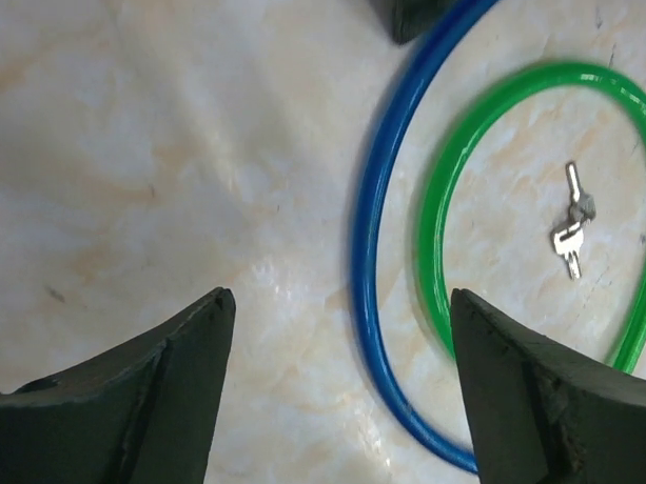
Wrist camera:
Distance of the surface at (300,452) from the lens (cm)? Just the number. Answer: 24.4
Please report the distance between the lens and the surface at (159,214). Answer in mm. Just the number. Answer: 188
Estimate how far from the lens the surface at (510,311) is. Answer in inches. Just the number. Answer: 10.5
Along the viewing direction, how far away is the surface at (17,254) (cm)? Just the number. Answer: 17.5
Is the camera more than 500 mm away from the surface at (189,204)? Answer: Nope
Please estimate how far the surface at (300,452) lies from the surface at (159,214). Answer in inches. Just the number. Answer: 5.8
